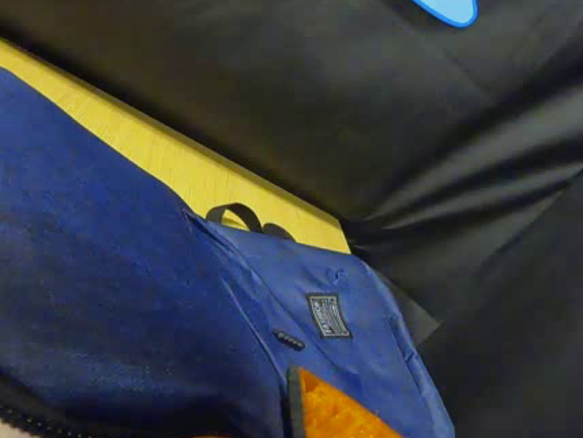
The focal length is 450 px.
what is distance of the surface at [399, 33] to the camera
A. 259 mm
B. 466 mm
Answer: B.
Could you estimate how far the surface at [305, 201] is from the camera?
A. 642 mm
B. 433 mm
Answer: A.
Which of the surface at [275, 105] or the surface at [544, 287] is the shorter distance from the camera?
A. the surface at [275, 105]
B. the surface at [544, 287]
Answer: A.
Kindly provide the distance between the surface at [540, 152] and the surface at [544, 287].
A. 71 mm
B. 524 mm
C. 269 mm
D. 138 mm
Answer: C.
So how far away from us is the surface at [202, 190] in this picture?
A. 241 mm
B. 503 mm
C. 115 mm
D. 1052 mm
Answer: B.
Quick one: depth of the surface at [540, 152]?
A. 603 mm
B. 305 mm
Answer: A.
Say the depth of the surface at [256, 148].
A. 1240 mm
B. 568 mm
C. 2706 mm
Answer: B.
